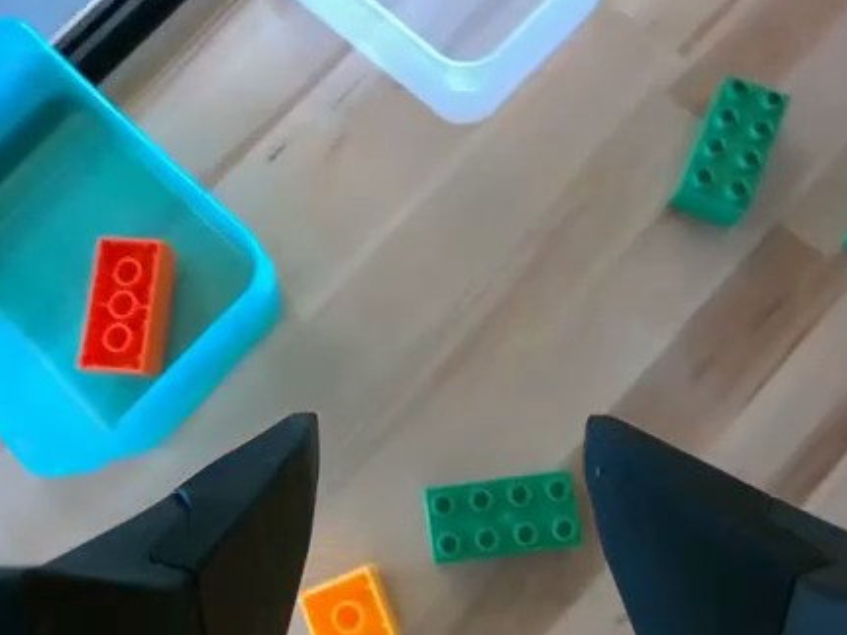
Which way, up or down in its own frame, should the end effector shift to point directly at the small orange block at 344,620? down
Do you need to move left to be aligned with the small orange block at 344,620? Yes.
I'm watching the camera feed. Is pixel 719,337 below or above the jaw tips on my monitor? Above.
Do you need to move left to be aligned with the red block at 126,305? Yes.
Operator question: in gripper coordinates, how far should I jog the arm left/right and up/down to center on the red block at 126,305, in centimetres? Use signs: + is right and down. -14.5, 3.5
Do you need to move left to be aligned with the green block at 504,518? No.
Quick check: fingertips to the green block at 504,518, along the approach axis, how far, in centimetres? 12.8
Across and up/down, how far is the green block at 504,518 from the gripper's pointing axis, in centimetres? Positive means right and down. 3.1, 10.7
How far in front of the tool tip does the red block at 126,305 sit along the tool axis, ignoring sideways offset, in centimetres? 19.5
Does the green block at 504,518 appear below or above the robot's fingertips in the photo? Below.
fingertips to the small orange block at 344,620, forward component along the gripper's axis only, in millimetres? 113
